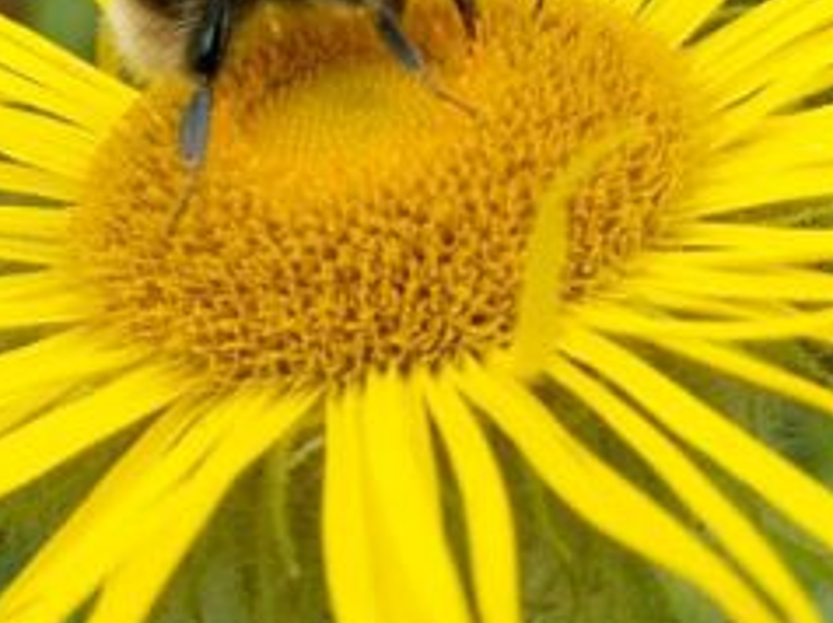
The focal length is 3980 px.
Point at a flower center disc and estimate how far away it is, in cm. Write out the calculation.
Location: (383, 190)
Endpoints: (82, 267), (684, 92)
Size in pixels = sqrt((684 - 82)^2 + (267 - 92)^2) = 627 px
True size ≈ 2.8 cm
Distance from the camera = focal length * true size / size in pixels = 3980 * 2.8 / 627 = 17.8 cm
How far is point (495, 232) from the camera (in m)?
0.17
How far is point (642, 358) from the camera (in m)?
0.17
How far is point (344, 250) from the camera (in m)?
0.18
